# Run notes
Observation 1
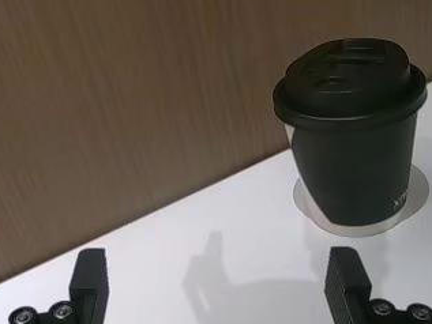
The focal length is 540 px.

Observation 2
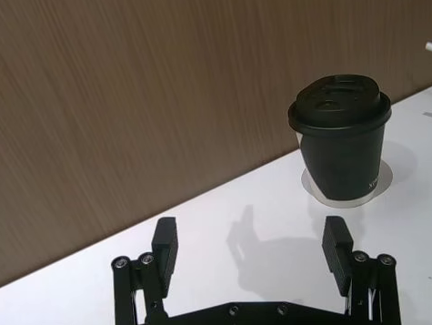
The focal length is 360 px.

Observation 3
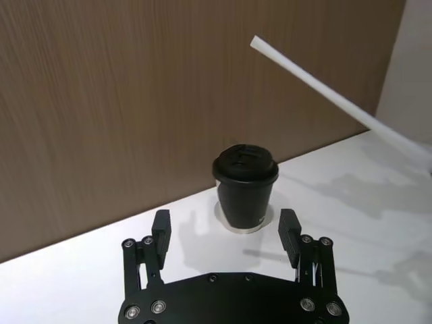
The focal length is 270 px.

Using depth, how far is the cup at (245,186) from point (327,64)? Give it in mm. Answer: approximately 345 millimetres
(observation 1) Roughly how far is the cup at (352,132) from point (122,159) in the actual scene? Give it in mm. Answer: approximately 176 millimetres
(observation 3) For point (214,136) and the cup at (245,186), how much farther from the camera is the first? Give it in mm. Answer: approximately 107 millimetres
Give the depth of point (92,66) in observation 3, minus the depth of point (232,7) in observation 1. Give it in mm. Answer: -85 millimetres
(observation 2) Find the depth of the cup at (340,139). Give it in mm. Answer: approximately 288 millimetres
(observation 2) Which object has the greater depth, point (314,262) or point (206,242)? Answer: point (206,242)
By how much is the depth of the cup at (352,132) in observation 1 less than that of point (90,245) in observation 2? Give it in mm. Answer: 100 millimetres
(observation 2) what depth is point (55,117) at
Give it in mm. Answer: approximately 329 millimetres
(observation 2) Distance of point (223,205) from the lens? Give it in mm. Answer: approximately 393 millimetres
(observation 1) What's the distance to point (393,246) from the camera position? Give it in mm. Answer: approximately 337 millimetres
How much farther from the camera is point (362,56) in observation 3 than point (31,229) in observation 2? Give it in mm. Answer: 207 millimetres
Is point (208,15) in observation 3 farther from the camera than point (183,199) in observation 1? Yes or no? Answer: no
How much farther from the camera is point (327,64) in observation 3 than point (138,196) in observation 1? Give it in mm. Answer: 104 millimetres
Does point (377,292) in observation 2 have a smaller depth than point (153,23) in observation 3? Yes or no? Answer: yes
